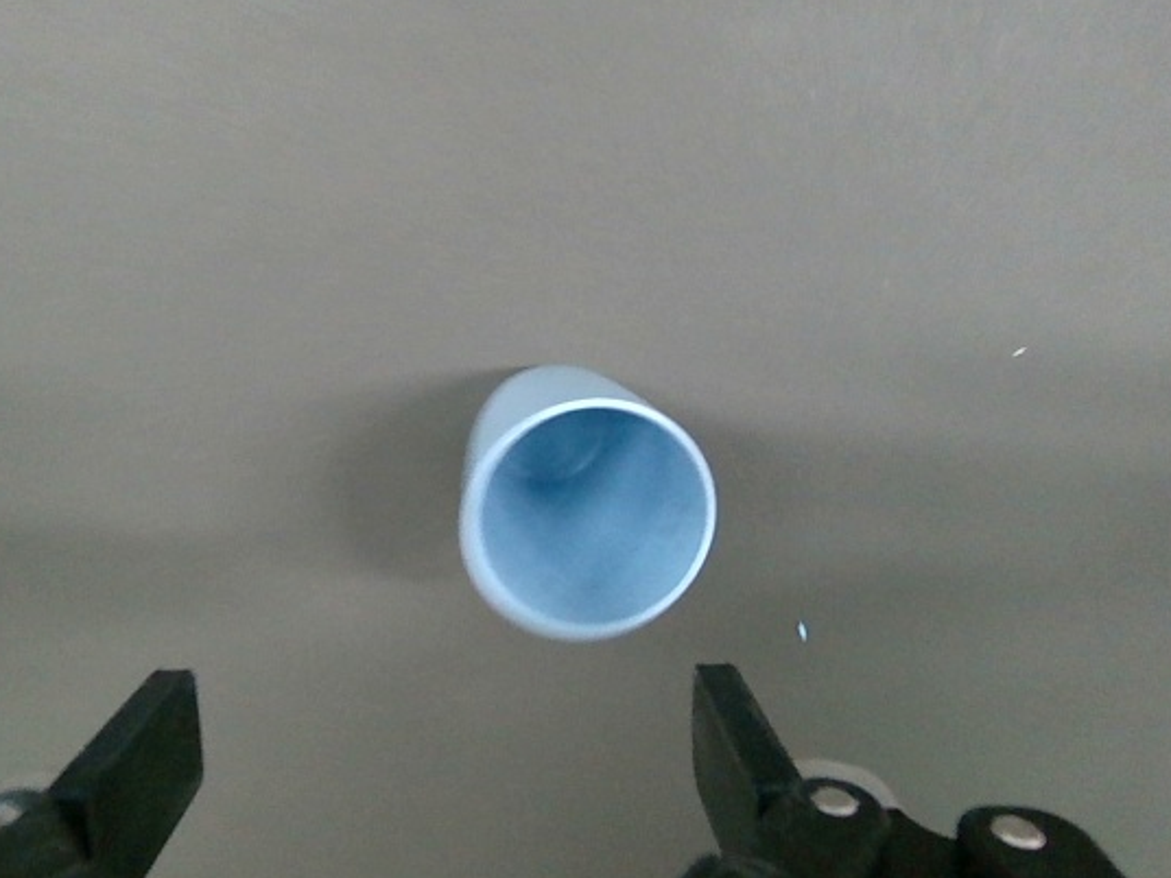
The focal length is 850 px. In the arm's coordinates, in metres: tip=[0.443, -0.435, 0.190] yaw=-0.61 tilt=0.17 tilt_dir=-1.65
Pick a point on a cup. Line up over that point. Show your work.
Cup: at (584, 514)
Going straight down, the gripper lands at: (438, 445)
Error right in the picture ≈ 0.057 m
Error up in the picture ≈ -0.022 m
Picture right, in the arm's axes = (cos(yaw), sin(yaw)) = (cos(-0.61), sin(-0.61)) = (0.820, -0.573)
Picture up, in the arm's axes = (-sin(yaw), cos(yaw)) = (0.573, 0.820)
Move = error right × picture right + error up × picture up = 0.057 × (0.820, -0.573) + (-0.022) × (0.573, 0.820) = (0.034, -0.051) m
Target = tip + move = (0.443, -0.435) + (0.034, -0.051) = (0.477, -0.486) m
Length of the move = √(0.034² + (-0.051)²) = 0.061 m
Lined up before the move (within 0.02 m)? 0.061 ≥ 0.02, so no
